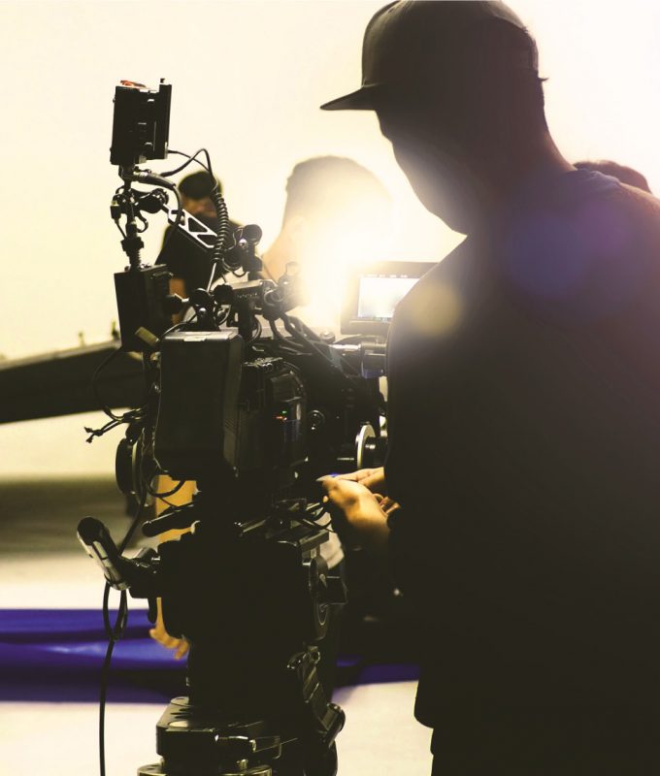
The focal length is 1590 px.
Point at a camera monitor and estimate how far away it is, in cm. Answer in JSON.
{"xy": [378, 295], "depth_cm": 241.2}
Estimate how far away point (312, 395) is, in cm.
221.6
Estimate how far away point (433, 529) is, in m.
1.67
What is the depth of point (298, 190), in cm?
347.8
